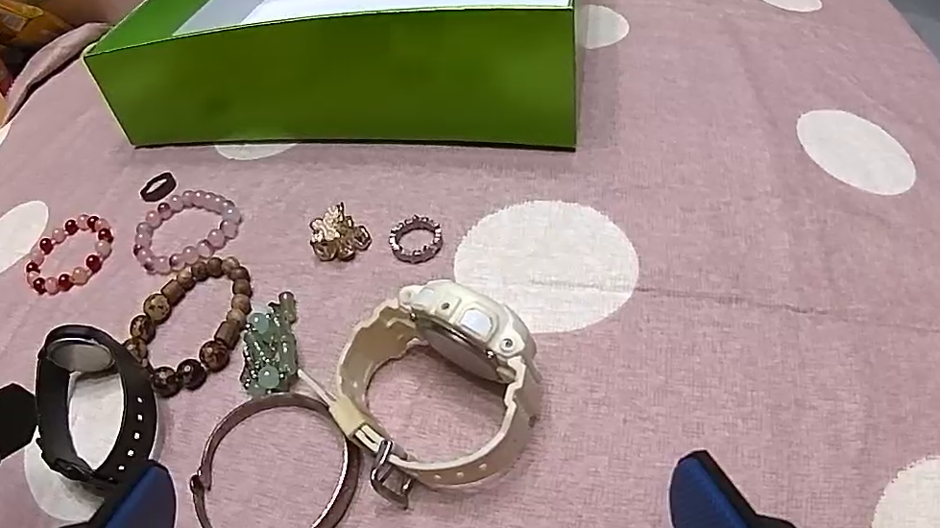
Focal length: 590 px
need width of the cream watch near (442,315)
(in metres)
The cream watch near (442,315) measures 0.062 m across.

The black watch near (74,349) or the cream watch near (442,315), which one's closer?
Out of the cream watch near (442,315) and the black watch near (74,349), closest to the camera is the cream watch.

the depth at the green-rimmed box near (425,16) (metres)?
From the look of it, the green-rimmed box near (425,16) is 0.230 m from the camera.

